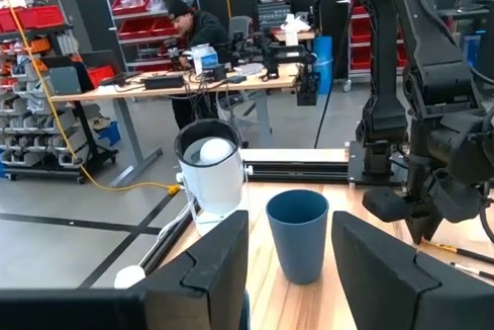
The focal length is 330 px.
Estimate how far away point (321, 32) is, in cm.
389.6
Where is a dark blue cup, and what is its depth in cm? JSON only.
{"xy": [298, 208], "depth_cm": 48.1}
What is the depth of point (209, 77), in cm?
215.0
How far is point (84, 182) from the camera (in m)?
2.79
